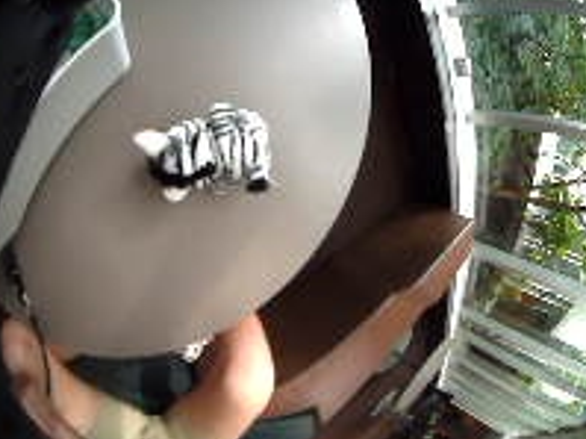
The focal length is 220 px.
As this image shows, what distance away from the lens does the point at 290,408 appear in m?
0.701

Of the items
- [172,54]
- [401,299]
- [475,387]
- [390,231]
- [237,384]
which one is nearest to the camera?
[172,54]

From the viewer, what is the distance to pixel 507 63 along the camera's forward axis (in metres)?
0.733

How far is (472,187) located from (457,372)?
165.12 inches

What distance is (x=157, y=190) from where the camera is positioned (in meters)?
0.306

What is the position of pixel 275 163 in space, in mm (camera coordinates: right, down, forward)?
(-32, -95, 377)

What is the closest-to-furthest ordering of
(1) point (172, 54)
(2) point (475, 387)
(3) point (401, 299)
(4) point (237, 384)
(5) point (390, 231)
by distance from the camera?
(1) point (172, 54)
(4) point (237, 384)
(3) point (401, 299)
(5) point (390, 231)
(2) point (475, 387)

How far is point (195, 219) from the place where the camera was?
0.346 metres

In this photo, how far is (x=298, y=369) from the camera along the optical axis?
69.0 centimetres

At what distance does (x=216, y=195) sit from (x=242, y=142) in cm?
11.4

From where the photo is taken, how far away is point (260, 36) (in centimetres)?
29.0

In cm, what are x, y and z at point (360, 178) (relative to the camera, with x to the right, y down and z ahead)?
(34.3, -21.4, 109.3)

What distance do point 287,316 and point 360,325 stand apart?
1.054 ft

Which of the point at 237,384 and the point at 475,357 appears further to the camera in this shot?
the point at 475,357

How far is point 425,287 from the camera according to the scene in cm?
88.2

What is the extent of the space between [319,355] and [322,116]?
2.463 feet

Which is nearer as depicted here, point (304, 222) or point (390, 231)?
point (304, 222)

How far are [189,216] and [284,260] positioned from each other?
198 millimetres

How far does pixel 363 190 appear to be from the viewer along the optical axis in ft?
3.681

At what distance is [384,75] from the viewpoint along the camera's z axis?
3.126 ft

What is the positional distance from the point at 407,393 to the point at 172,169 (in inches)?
90.93

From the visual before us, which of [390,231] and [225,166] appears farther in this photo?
[390,231]

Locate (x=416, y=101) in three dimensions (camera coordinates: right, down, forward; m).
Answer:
(0.634, -0.638, 0.966)
